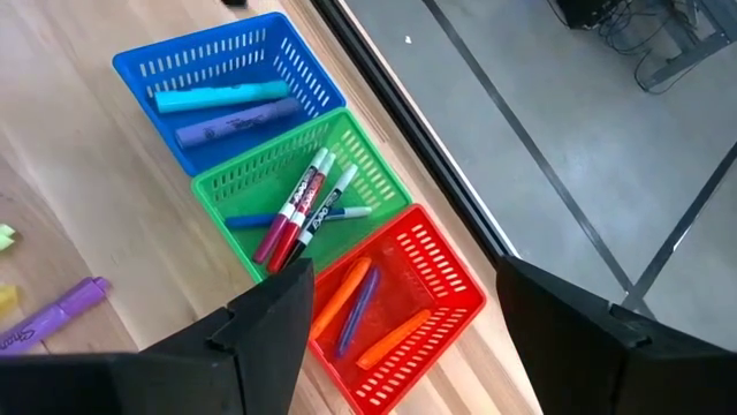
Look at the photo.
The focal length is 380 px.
Q: so is the green basket located at x=294, y=190 left of the tool tip or what
Return a boolean.
A: True
Q: Work out how far the gripper fingertips are from the red basket located at x=397, y=306. In meters, please. Tell me briefly.
A: 0.265 meters in a straight line.
Q: Would moving the gripper 0.29 meters in its pointing direction leave it still before the green basket located at x=294, y=190? Return a boolean.
A: False
